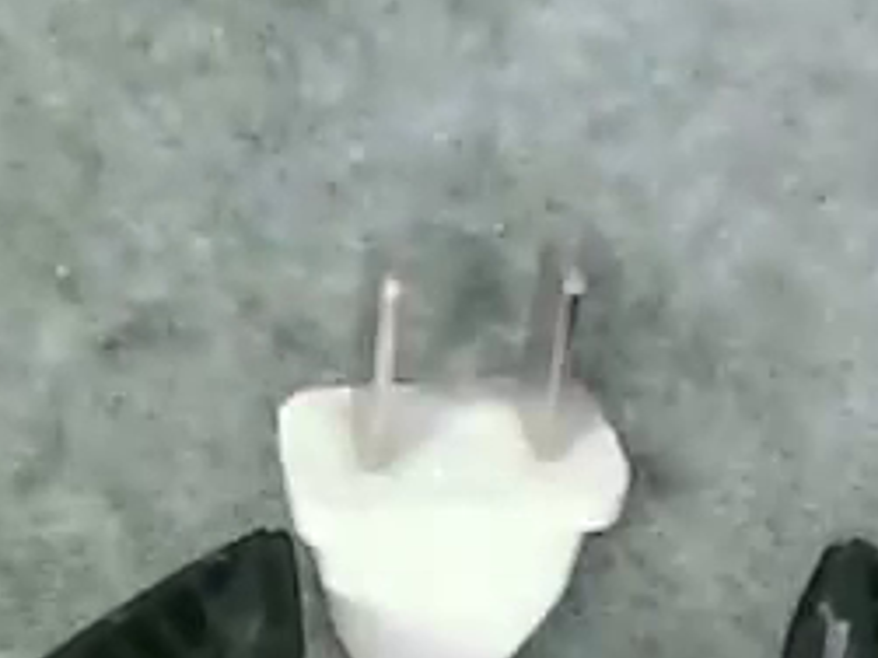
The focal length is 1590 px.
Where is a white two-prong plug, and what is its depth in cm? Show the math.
Location: (442, 502)
Endpoints: (320, 575), (620, 503)
Size in the image = sqrt((620 - 320)^2 + (575 - 503)^2) = 309 px
True size: about 2.5 cm
Distance = focal length * true size / size in the image = 1590 * 2.5 / 309 = 12.9 cm
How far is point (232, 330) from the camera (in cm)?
13.1
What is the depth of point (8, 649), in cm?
14.8
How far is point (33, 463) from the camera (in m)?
0.139
